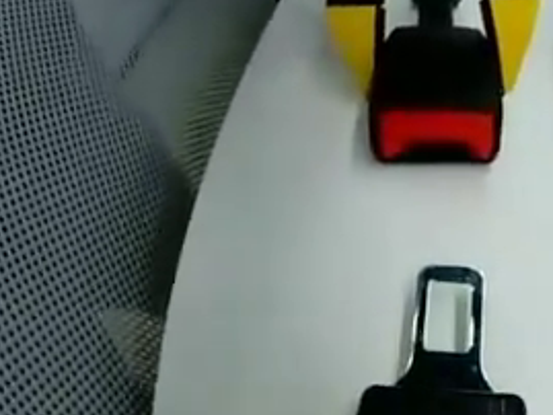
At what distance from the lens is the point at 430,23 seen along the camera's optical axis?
0.725ft

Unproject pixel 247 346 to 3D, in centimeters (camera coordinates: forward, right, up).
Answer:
(15.7, -1.2, -5.0)

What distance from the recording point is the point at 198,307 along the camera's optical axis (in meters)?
0.17

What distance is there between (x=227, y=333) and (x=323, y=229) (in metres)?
0.06

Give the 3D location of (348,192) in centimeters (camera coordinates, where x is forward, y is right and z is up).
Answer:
(18.1, 3.0, 0.6)

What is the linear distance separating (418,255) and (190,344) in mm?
95

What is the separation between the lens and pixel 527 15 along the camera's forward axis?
0.508ft

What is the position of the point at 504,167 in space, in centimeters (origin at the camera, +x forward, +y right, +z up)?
(16.7, 9.5, 1.9)

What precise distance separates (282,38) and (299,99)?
63mm

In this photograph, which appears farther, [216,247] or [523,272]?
[216,247]

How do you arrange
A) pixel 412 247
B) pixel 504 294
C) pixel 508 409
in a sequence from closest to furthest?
1. pixel 508 409
2. pixel 504 294
3. pixel 412 247

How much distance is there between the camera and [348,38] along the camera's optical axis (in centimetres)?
18.2

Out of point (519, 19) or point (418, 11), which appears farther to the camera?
point (418, 11)

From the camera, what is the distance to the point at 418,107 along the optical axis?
0.16 m

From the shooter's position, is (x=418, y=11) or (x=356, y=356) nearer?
(x=356, y=356)

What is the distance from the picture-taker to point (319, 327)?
0.15m

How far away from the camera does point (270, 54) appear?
25.1cm

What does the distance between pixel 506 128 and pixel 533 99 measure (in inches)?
1.07

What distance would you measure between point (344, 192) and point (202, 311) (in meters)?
0.08

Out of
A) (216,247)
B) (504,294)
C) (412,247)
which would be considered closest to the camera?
(504,294)

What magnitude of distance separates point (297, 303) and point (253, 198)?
5.4 cm

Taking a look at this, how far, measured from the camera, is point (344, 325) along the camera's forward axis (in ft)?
0.50

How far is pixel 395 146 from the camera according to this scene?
0.17 metres
